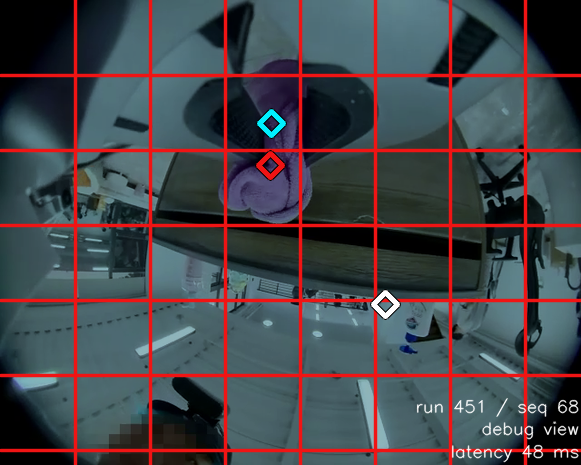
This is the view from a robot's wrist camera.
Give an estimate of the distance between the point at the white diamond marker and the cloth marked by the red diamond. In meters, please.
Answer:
3.43
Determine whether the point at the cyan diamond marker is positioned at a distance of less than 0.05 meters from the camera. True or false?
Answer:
false
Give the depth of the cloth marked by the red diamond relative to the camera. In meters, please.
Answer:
0.08
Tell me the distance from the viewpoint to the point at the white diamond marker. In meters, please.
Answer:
2.33
